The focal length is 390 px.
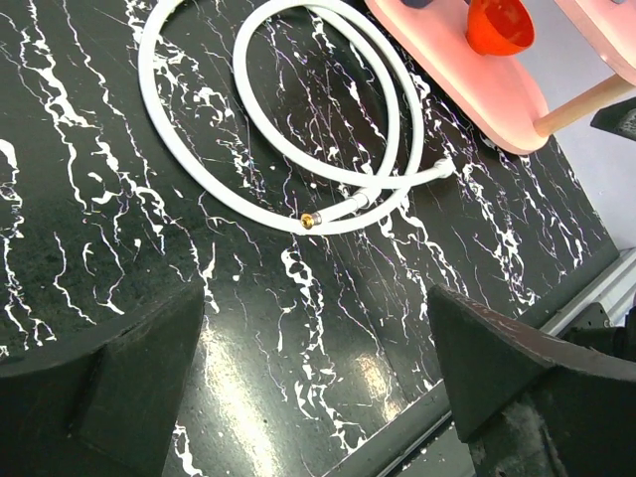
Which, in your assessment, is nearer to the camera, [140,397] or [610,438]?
[610,438]

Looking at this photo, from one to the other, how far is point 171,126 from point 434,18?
1.431 feet

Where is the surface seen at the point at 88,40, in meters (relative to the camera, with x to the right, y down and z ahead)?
(-0.219, -0.192, 0.364)

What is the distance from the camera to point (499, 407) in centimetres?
9.3

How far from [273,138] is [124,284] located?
0.201m

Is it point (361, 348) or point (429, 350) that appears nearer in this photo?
point (361, 348)

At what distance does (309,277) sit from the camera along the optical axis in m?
0.395

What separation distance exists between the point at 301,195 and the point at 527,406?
35.2 centimetres

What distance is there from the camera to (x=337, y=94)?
48.2 cm

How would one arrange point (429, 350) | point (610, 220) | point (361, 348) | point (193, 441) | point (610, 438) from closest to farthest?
point (610, 438), point (193, 441), point (361, 348), point (429, 350), point (610, 220)

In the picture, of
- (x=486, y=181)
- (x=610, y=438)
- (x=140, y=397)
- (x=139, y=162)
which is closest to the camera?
(x=610, y=438)

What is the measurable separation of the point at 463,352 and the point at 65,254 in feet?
1.029

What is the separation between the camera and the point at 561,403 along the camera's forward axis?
72 millimetres

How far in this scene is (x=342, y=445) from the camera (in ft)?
1.186

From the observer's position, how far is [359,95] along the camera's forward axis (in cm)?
49.8

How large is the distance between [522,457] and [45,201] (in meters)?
0.359

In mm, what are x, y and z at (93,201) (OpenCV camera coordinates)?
(-192, -35, 327)

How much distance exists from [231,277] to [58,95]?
0.724ft

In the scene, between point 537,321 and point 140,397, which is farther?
point 537,321

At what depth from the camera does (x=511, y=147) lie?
57.6 centimetres

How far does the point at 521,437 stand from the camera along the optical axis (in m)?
0.084

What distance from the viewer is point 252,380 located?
343 millimetres

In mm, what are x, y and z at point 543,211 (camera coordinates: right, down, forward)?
(350, -49, 602)
